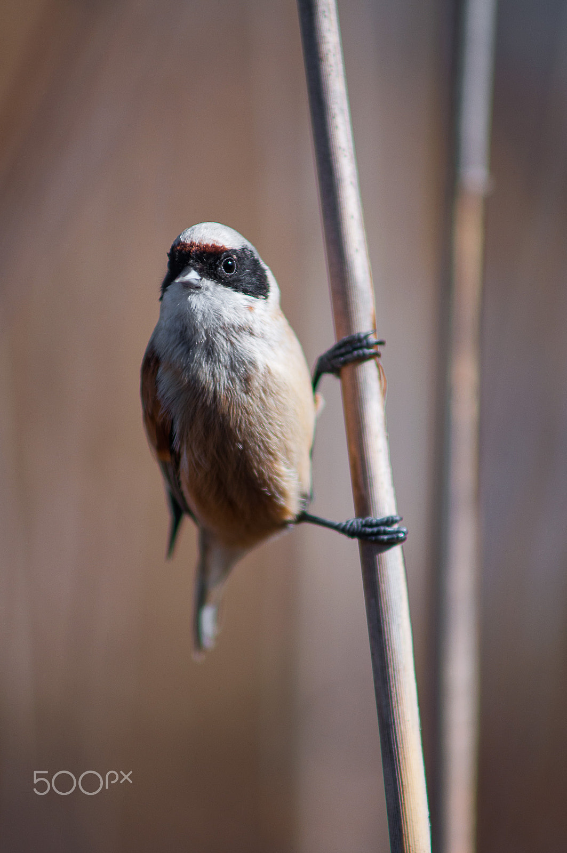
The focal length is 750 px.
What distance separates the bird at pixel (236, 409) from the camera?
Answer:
Around 14.6cm.
